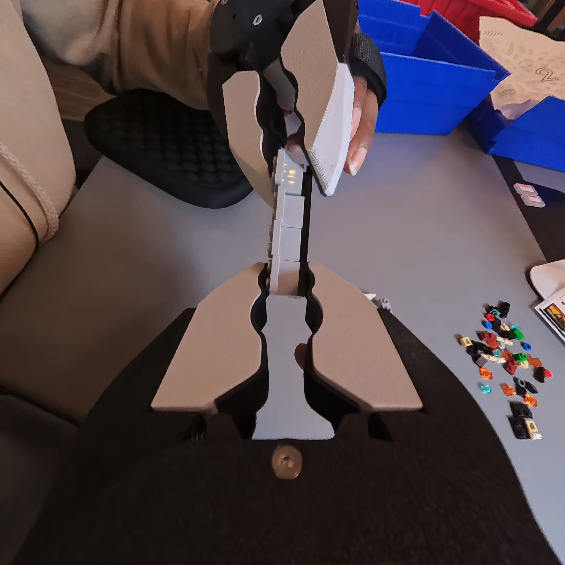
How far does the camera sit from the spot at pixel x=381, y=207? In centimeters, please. About 32 centimeters.
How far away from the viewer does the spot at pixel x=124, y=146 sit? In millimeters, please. About 252 millimeters.
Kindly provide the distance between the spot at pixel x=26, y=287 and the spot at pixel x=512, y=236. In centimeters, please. About 53 centimeters.
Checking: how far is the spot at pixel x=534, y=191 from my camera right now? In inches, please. About 16 inches.
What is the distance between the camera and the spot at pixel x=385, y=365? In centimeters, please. About 7 centimeters.
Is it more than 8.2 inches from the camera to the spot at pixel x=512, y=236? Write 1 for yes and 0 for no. 1
